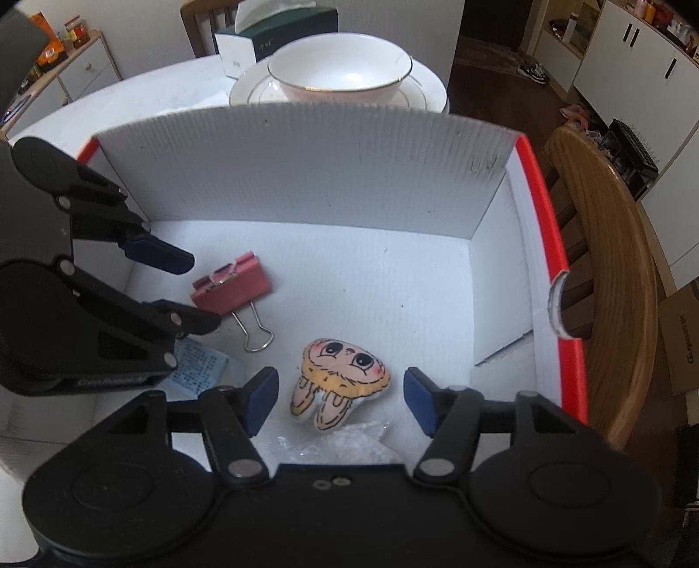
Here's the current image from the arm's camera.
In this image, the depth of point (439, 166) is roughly 6.9 in.
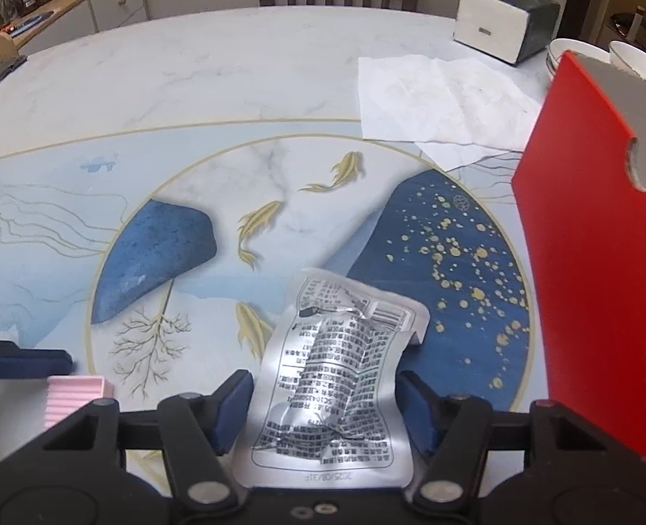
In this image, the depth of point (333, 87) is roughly 12.7 in.
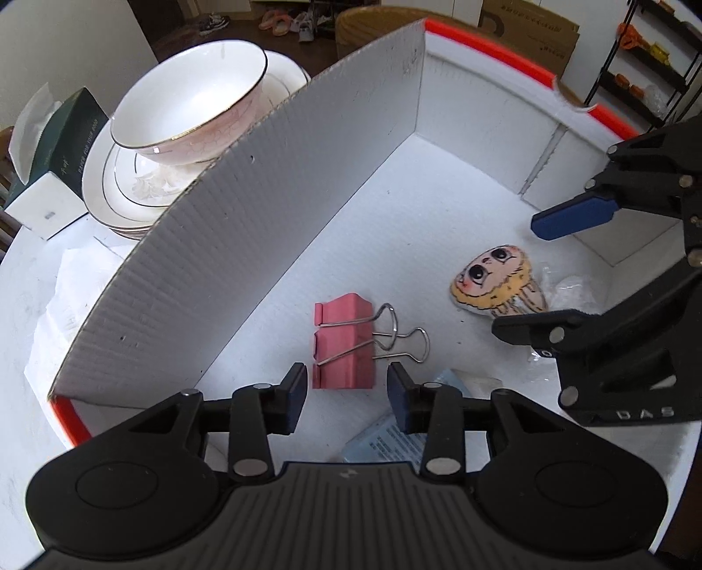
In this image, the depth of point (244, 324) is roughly 7.9 in.
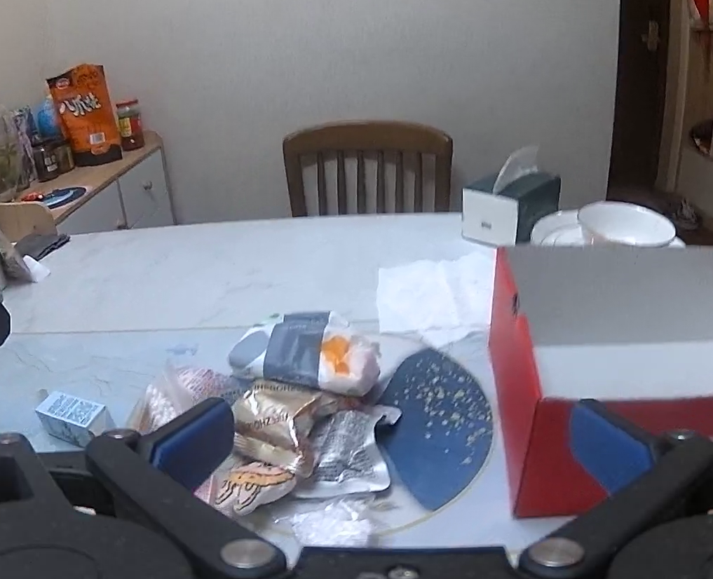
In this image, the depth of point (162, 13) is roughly 47.1 in.
